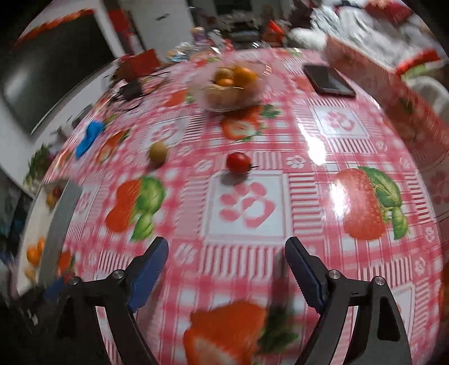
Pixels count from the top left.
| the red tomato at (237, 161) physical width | 2.3cm. |
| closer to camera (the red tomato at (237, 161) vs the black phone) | The red tomato. |
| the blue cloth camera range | 32.1cm. |
